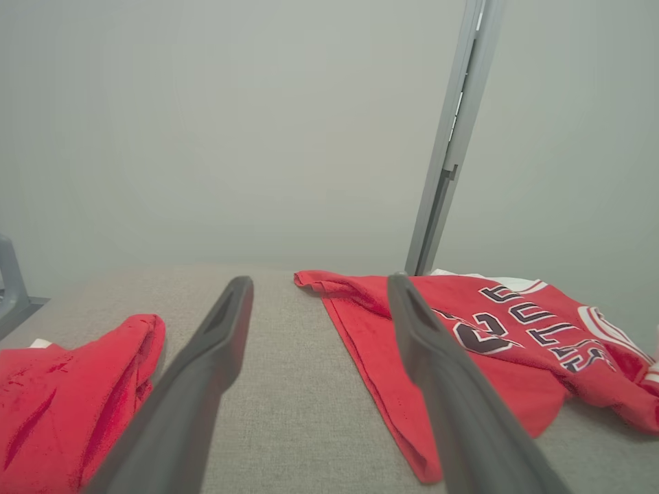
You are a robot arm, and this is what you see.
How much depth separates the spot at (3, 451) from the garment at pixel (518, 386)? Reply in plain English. 12.3 cm more distance.
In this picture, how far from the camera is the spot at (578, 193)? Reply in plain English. About 75.6 cm from the camera.
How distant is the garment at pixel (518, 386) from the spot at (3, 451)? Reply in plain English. Estimated: 34.7 cm.
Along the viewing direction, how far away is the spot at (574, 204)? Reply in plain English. Approximately 76.5 cm.
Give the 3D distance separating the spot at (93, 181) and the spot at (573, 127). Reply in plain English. The distance is about 100.6 cm.
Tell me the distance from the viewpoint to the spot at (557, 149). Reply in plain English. Looks like 72.1 cm.
